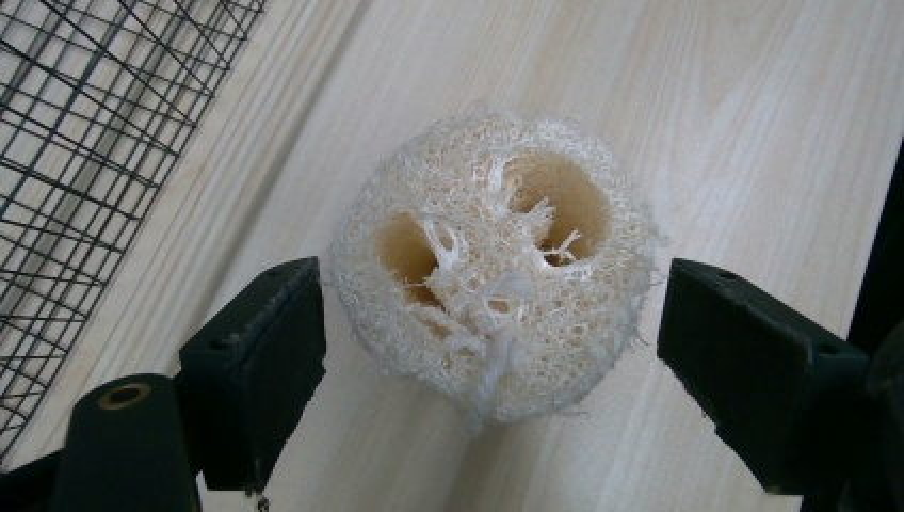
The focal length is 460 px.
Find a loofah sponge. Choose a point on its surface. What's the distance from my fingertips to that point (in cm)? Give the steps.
Where the fingertips would meet: pixel (491, 287), depth ≈ 11.4 cm
Loofah sponge: pixel (495, 265), depth ≈ 8.7 cm
Forward = object depth - fingertip depth = 8.7 - 11.4 = -2.7 cm
Right of the fingertips ≈ -0.1 cm
Down from the fingertips ≈ -0.6 cm
Distance = √(forward² + right² + down²) = √((-2.7)² + (-0.1)² + (-0.6)²) = 2.8 cm
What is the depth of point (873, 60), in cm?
17.5
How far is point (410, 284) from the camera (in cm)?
8.6
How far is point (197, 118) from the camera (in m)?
0.175
